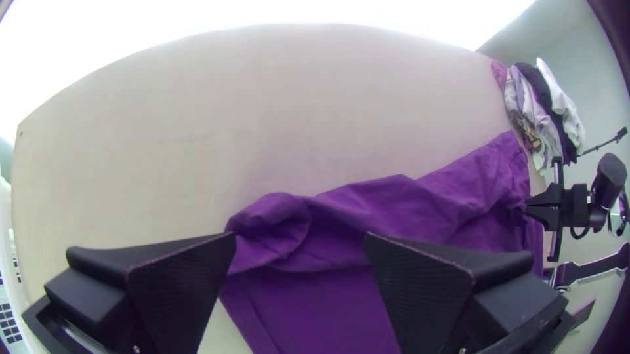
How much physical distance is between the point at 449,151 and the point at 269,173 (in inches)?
9.59

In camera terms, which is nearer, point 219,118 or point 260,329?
point 260,329

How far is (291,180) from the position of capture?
197mm

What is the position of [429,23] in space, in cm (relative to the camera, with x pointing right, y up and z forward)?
(29.9, 36.2, 35.8)

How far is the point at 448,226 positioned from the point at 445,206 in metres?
0.020

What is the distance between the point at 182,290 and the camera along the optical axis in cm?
6.2

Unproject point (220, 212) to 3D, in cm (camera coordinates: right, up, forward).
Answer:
(-6.4, -2.6, 17.7)

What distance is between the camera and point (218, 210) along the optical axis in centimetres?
17.7

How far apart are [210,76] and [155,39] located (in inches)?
4.26

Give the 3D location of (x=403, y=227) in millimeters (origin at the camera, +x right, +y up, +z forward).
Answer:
(90, -39, 178)

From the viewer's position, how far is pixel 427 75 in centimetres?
29.0

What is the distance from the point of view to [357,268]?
0.182 metres

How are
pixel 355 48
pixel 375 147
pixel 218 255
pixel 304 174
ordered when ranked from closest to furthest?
1. pixel 218 255
2. pixel 304 174
3. pixel 375 147
4. pixel 355 48

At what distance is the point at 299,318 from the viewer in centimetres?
16.6

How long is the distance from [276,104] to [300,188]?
3.36 inches

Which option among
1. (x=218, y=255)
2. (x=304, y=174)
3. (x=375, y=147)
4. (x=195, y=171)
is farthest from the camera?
(x=375, y=147)

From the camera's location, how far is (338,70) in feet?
0.791

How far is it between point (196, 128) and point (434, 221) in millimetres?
234

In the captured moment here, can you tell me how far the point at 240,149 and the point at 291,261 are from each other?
0.104 meters

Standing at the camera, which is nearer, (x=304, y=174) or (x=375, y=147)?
(x=304, y=174)

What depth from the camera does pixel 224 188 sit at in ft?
0.597

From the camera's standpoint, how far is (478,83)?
1.152 ft

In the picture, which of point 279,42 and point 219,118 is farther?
point 279,42
